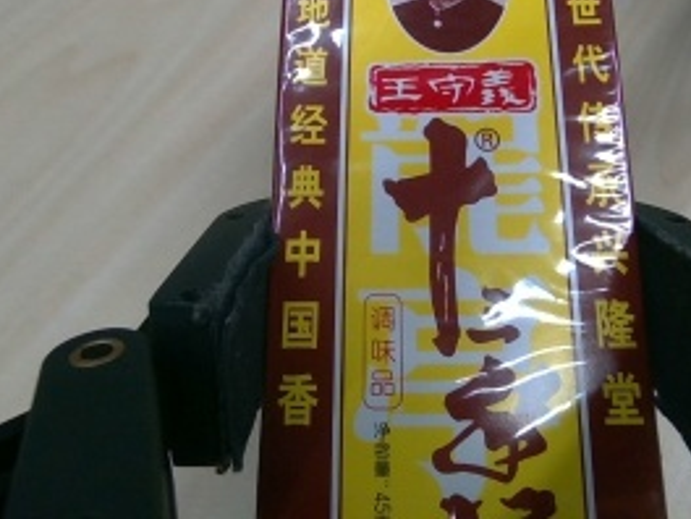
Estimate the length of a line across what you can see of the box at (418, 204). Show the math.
Real size ≈ 5.1 cm
Opposite edges: (276, 204), (632, 204)
Size in the image = 632 - 276 = 356 px
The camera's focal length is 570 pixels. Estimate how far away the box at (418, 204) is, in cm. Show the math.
Distance = focal length × real size / size in the image = 570 × 5.1 / 356 = 8.2 cm
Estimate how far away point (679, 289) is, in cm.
7.4
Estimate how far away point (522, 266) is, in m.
0.079
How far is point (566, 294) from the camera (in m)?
0.078
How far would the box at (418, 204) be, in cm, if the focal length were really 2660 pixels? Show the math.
Distance = focal length × real size / size in the image = 2660 × 5.1 / 356 = 38.1 cm
